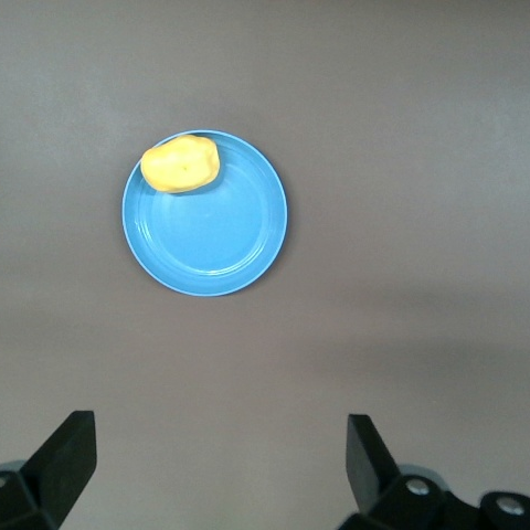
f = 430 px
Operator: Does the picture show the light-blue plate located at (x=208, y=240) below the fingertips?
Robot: No
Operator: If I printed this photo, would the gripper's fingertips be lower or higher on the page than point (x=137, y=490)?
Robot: Higher
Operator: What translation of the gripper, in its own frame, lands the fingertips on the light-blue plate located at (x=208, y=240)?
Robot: Left by 0.042 m, up by 0.049 m, forward by 0.380 m
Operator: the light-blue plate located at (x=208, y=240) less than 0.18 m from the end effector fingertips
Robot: No
